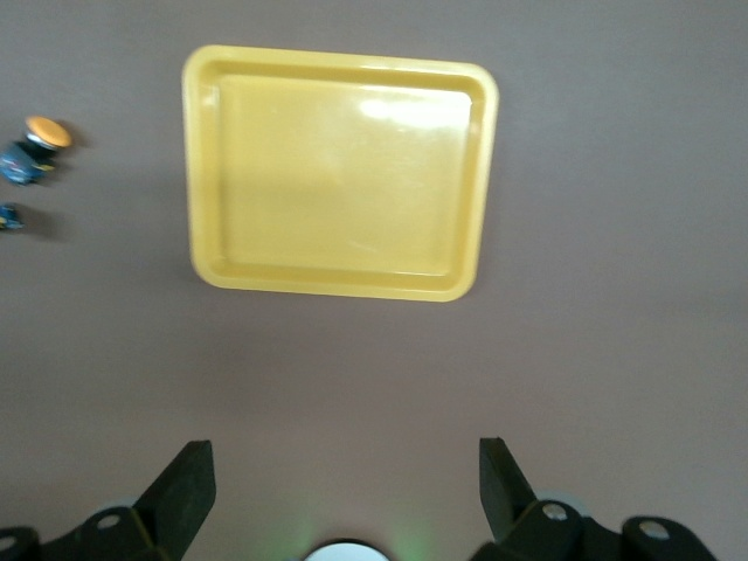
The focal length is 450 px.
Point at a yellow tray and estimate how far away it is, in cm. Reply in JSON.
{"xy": [339, 166], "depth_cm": 52.5}
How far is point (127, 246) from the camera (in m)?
0.556
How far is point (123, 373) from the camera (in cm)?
60.7
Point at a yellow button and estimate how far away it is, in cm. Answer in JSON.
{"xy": [50, 131], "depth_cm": 49.3}
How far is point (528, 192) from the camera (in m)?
0.529
